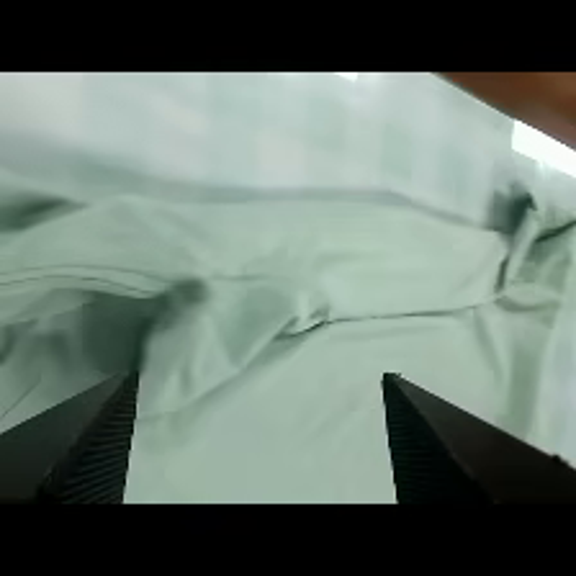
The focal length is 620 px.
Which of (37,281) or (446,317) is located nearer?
(37,281)

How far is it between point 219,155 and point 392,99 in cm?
17.1

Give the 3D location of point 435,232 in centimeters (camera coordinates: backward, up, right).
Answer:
(-51.3, 5.4, 13.9)

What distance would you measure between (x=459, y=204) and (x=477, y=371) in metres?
0.154

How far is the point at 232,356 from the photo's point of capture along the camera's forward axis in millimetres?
388

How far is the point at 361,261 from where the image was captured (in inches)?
17.95

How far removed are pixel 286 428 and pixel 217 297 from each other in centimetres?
10.8

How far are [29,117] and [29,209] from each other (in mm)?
45

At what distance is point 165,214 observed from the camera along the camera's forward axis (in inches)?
13.81

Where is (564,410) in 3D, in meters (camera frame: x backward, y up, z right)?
(-0.679, -0.124, 0.326)

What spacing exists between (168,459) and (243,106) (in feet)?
0.715

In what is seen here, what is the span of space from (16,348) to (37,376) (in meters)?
0.018

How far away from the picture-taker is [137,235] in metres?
0.340

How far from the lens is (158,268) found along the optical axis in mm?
349

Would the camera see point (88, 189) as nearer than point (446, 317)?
Yes

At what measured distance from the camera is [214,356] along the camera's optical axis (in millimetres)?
379

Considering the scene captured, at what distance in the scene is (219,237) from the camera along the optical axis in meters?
0.375

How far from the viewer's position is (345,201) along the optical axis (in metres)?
0.443

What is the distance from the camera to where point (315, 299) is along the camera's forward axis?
428 millimetres

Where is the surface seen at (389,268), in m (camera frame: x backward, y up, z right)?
(-0.477, 0.022, 0.093)
